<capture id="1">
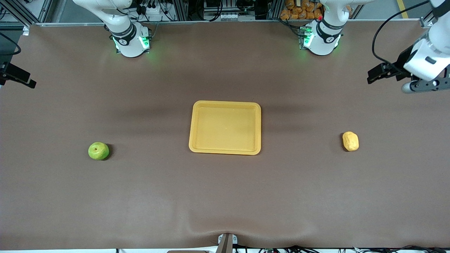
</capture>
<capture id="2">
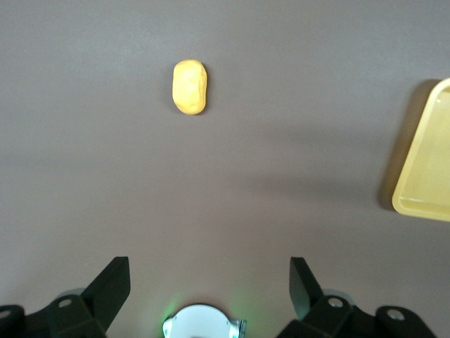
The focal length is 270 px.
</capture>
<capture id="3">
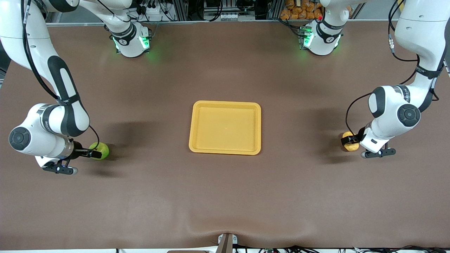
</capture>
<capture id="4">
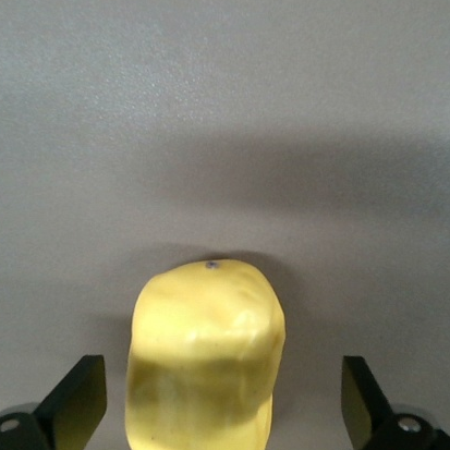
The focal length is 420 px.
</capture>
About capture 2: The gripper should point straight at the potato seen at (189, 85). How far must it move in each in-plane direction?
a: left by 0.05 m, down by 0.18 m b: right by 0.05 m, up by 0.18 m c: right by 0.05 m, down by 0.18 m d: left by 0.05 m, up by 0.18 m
d
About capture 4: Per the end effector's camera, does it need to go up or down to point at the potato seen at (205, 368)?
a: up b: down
a
